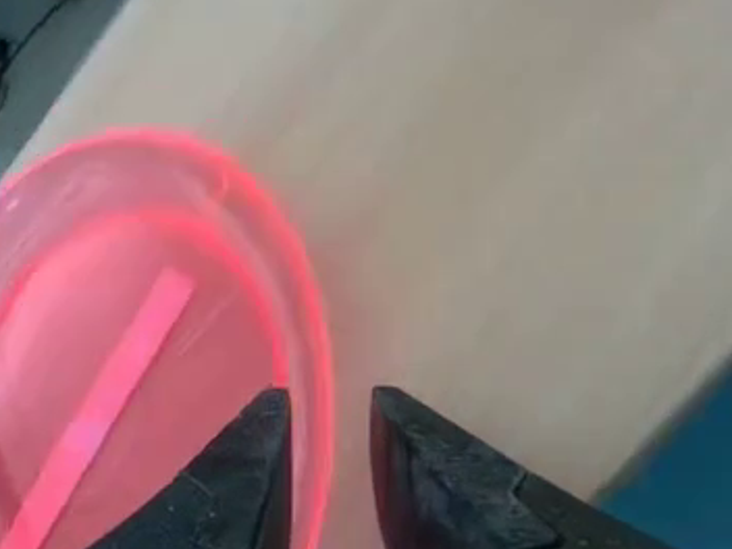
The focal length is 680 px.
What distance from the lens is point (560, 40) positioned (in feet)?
0.473

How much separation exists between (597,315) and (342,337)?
0.050 metres

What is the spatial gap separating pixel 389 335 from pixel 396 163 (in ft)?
0.129

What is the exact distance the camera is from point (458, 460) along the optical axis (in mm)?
78

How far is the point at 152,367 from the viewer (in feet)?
0.503

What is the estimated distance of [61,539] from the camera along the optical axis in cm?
15.4

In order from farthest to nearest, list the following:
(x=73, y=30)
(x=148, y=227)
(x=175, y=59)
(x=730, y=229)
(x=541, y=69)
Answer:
1. (x=73, y=30)
2. (x=175, y=59)
3. (x=148, y=227)
4. (x=541, y=69)
5. (x=730, y=229)

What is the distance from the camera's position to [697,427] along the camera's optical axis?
11.7cm

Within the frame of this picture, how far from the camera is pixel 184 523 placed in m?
0.060

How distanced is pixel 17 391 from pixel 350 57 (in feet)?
0.411

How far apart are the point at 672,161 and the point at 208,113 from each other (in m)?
0.115

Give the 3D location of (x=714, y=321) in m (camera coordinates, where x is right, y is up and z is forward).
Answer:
(0.055, -0.008, 0.116)

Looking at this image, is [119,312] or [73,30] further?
[73,30]

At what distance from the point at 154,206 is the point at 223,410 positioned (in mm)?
56

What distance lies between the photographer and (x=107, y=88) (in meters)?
0.209

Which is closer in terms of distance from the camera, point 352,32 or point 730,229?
point 730,229

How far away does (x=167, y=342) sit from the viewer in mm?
153

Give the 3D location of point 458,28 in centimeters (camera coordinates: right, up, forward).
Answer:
(2.0, 5.5, 15.6)

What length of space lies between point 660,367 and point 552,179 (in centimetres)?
4.0

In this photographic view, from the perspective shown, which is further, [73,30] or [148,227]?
[73,30]

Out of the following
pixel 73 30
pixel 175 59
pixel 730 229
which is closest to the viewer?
pixel 730 229

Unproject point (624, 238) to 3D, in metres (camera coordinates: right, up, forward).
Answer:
(0.045, 0.006, 0.126)

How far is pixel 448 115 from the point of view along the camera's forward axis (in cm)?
15.0
